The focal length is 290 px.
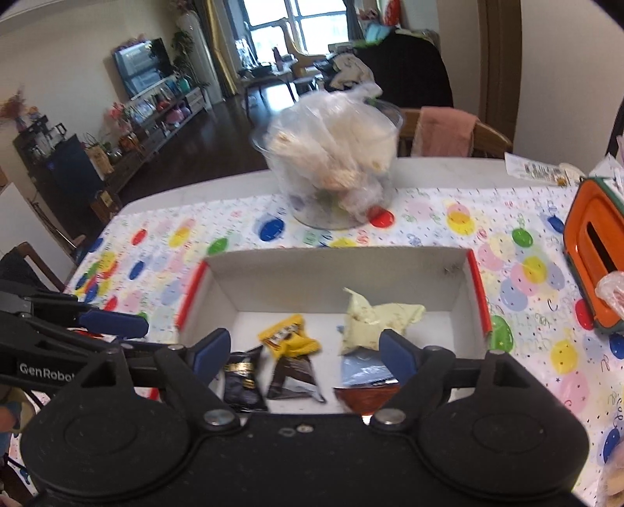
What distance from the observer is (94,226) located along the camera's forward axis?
1999 mm

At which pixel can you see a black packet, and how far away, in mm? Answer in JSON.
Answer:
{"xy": [244, 380], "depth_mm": 283}

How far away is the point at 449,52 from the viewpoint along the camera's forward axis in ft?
4.371

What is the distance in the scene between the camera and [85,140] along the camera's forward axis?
2.066 metres

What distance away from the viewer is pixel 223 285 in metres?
0.338

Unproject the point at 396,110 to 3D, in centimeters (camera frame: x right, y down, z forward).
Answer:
(13.7, -23.7, 38.3)

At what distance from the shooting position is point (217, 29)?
128.25 inches

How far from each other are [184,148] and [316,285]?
10.572ft

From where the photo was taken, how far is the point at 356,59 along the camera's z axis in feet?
4.858

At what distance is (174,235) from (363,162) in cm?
38.1

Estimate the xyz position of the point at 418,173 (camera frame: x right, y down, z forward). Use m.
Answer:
(0.211, -0.175, 0.502)

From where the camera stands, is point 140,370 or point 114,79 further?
point 114,79

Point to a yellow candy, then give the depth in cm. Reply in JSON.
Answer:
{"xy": [289, 339], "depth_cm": 30.9}

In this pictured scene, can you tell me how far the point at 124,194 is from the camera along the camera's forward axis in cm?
242.6

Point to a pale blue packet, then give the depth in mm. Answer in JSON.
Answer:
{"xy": [365, 369], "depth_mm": 264}

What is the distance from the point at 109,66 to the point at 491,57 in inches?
145.73

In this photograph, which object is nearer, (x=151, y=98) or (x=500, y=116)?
(x=500, y=116)

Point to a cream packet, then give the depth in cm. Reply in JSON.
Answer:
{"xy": [374, 320], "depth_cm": 25.1}

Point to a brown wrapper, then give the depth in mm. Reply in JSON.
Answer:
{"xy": [295, 376], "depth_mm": 267}

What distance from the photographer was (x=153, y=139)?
2.707 metres

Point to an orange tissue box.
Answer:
[597, 250]

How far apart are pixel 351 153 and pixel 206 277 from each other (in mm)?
236
